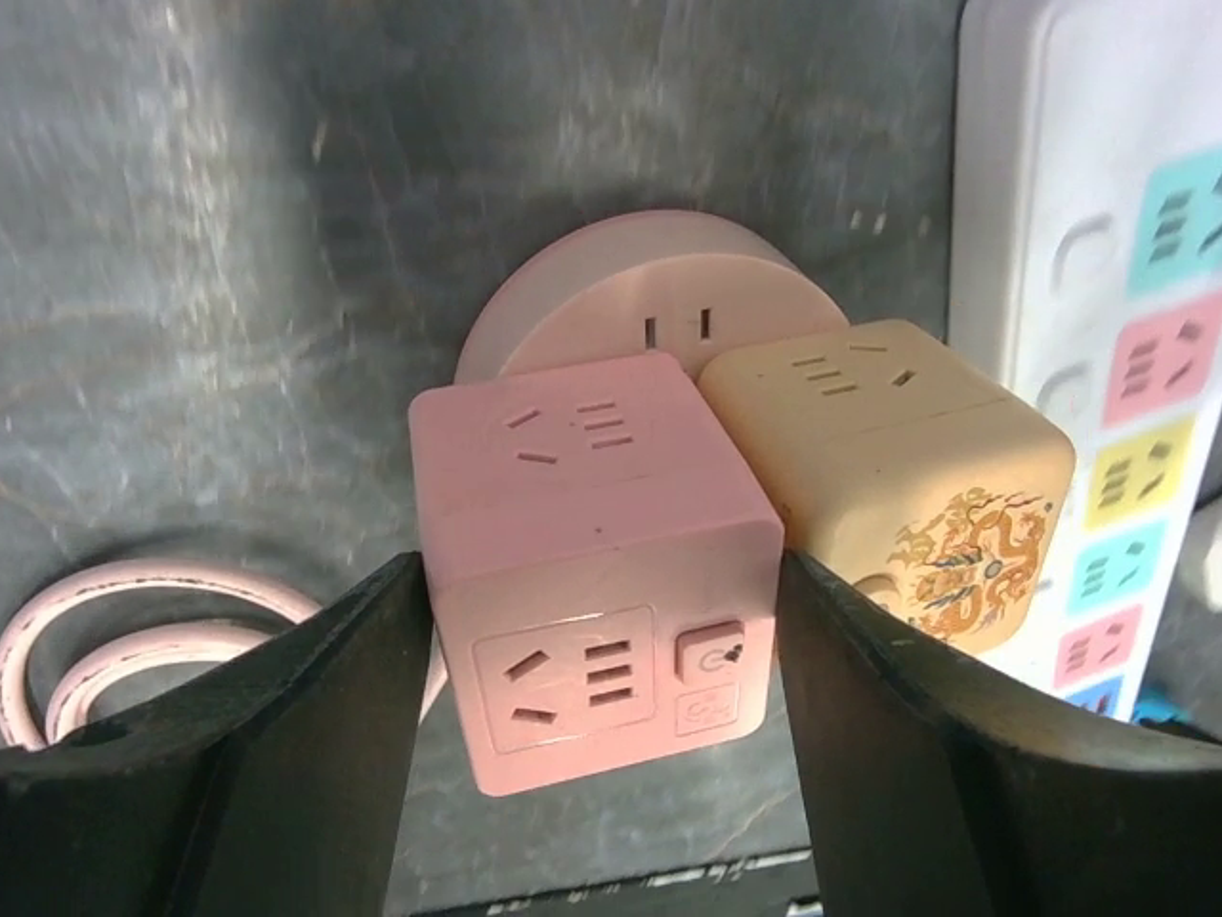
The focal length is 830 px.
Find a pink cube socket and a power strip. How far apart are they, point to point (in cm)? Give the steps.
Pink cube socket: at (602, 535), depth ~ 12.8 cm
Power strip: at (1137, 100), depth ~ 17.6 cm
Gap across the image ~ 14.5 cm
Depth gap = 17.6 - 12.8 = 4.8 cm
Total distance = sqrt(gap across the image**2 + depth gap**2) = sqrt(14.5**2 + 4.8**2) = 15.3 cm
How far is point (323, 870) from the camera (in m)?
0.088
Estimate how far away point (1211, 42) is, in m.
0.174
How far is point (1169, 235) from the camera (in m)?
0.201
